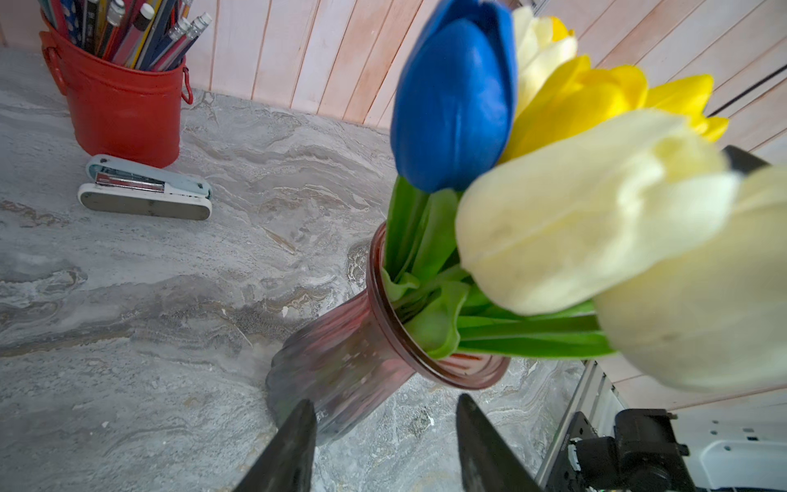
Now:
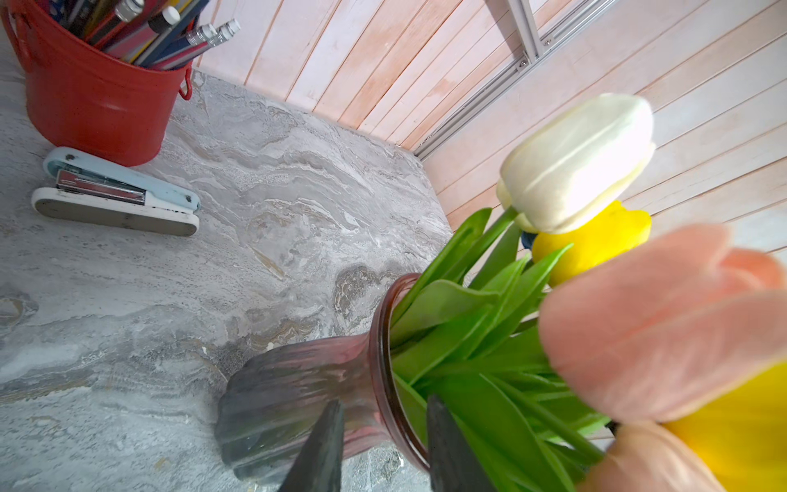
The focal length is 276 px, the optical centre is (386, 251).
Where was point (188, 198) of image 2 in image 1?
[200, 185]
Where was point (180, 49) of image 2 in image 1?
[167, 47]
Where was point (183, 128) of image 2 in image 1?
[197, 137]
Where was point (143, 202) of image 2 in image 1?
[162, 191]
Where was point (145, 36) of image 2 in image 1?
[135, 37]
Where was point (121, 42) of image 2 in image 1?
[120, 48]
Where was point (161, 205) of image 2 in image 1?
[177, 192]
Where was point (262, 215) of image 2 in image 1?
[272, 200]
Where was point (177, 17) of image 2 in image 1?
[152, 12]
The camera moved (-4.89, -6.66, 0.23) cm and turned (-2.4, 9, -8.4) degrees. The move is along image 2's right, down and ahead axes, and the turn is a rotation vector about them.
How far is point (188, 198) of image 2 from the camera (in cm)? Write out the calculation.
Match in image 1: (200, 185)
Lens distortion: small
With the camera's turn undone = (200, 185) rotated by (2.4, -9, 8.4) degrees = (141, 129)
Shift in y = 129 - 198 = -69 px
Pixels from centre = 129 - 251 = -122 px
Depth = (focal length * move down - pixels from centre * move ahead) / shift = (276 * (-6.66) - (-122) * 0.23) / (-69) = (-1838.16 - (-28.06)) / (-69) = -1810.1 / (-69) = 26.2 cm
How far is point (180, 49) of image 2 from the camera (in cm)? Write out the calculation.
Match in image 1: (167, 47)
Lens distortion: small, but non-square pixels can throw off triangulation
Estimated depth: about 19.3 cm
